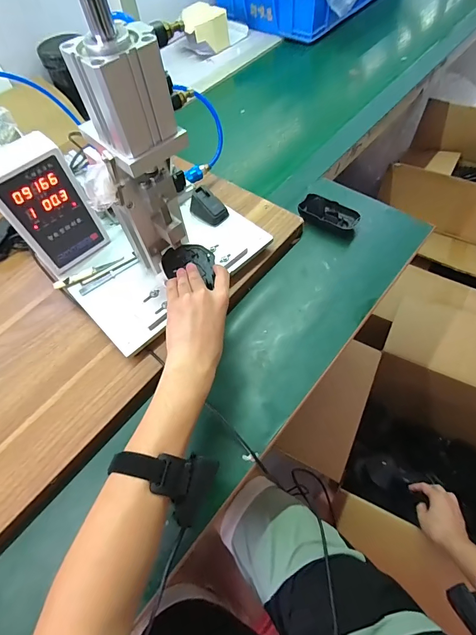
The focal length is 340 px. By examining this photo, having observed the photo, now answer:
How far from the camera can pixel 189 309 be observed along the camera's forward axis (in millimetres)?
401

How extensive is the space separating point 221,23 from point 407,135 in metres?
0.69

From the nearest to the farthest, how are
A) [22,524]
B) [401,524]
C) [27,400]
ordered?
[22,524]
[27,400]
[401,524]

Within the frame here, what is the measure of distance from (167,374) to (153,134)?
0.24m

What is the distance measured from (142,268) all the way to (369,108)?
2.196 feet

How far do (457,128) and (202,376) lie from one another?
4.548 feet

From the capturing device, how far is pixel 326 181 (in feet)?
2.32

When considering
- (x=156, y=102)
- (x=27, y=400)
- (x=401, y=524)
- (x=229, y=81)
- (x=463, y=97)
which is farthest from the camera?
(x=463, y=97)

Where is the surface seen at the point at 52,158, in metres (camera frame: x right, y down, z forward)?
(-0.247, -0.211, 0.457)

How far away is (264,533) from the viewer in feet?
1.72

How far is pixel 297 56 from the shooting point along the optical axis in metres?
1.02

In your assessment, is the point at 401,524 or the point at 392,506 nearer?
the point at 401,524

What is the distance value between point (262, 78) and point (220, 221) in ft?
2.21

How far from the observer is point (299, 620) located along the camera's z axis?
0.48m

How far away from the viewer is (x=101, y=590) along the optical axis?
27.4 centimetres

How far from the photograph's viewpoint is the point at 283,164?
0.75 m

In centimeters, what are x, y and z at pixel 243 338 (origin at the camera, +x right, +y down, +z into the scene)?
(0.9, 3.3, 54.4)

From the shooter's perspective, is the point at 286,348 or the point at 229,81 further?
the point at 229,81

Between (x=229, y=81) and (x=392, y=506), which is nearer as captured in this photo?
(x=392, y=506)

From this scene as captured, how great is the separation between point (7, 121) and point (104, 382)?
0.66m

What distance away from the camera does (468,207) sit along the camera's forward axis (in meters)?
0.96

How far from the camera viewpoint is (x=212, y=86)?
96.8 cm

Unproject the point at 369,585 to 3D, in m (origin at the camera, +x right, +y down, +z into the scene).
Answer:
(0.192, 0.390, 0.503)
